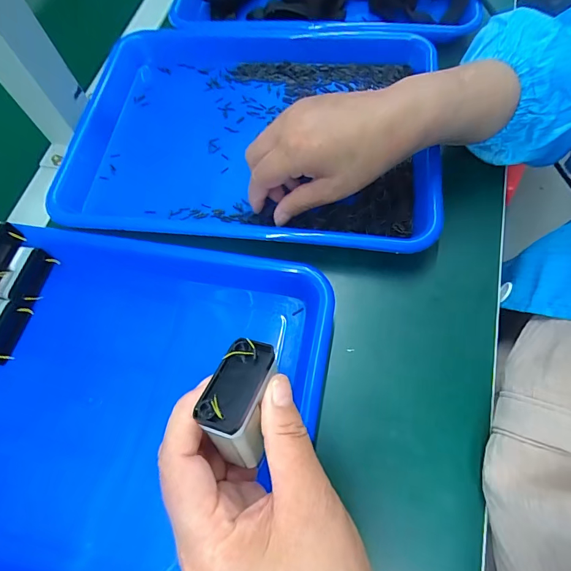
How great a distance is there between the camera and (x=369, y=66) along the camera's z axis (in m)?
0.409

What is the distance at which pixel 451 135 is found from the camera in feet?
0.958

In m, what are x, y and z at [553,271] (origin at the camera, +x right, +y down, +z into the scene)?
(0.193, -0.010, 0.284)

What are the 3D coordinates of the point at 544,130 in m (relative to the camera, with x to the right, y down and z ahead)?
(0.195, -0.117, 0.297)

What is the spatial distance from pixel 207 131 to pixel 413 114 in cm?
20.9

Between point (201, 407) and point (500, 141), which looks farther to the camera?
point (500, 141)

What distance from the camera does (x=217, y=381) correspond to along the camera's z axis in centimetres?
18.9

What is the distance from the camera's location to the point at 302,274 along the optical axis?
0.295m

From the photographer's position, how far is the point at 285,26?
409mm

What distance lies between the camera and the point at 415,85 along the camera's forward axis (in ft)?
0.950

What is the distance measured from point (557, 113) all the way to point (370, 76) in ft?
0.604

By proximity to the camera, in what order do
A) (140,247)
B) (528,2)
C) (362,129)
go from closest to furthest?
(362,129), (140,247), (528,2)

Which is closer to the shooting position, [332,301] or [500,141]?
[332,301]

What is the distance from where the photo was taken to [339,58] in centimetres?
41.1

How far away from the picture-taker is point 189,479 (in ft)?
0.544

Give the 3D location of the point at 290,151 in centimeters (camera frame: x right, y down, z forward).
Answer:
(0.3, -9.3, 27.3)

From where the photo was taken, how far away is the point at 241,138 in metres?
0.384

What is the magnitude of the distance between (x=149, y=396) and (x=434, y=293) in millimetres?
231

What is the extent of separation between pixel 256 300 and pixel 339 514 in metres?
0.174

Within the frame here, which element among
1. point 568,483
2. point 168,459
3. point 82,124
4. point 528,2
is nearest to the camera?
point 168,459

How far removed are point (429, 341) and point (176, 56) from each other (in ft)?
1.310

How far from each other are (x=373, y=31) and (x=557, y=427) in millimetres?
384

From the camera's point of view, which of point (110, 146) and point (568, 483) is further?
point (110, 146)
